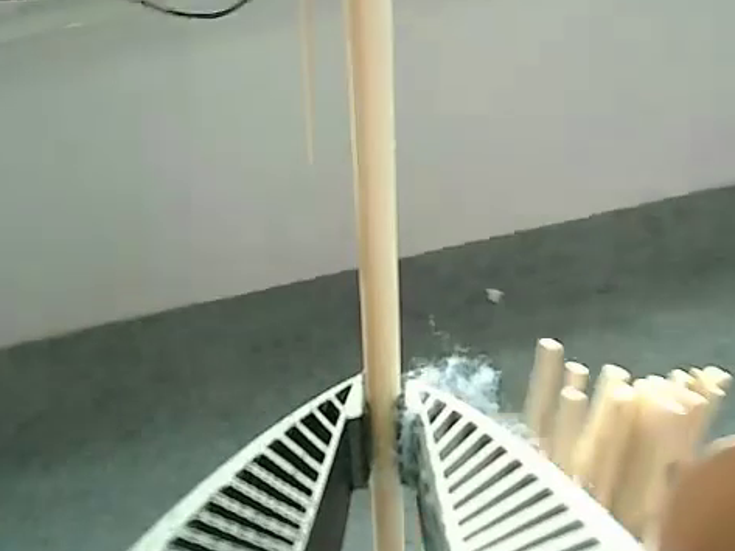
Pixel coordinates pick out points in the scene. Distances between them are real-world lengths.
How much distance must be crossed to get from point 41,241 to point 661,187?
444 millimetres

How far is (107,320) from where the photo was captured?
0.560 m

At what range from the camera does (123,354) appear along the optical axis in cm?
53.0

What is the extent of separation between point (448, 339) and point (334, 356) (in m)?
0.080

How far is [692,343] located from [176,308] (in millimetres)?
374

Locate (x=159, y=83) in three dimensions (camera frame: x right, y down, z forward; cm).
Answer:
(-12.2, -11.3, 42.6)

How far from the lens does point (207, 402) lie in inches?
19.09

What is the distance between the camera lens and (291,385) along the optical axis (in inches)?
18.87

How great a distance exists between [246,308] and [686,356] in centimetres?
31.2

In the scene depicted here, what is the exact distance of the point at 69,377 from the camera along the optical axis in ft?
1.727

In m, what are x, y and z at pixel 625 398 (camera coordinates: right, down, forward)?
(0.080, 0.038, 0.212)

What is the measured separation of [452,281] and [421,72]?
0.154 m

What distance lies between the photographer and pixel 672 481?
0.225 m

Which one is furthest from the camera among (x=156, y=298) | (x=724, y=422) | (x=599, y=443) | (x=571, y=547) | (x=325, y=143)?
(x=156, y=298)

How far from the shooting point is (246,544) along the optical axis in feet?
0.309

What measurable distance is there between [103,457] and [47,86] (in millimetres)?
236

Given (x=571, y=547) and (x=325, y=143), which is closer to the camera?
(x=571, y=547)

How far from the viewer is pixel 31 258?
512 mm

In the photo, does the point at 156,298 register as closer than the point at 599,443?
No

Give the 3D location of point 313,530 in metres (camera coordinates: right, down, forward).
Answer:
(-0.008, 0.036, 0.098)

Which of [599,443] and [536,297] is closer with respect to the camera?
[599,443]

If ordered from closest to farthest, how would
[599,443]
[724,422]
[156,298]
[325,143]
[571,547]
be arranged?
[571,547], [599,443], [724,422], [325,143], [156,298]

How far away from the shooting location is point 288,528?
0.096 m
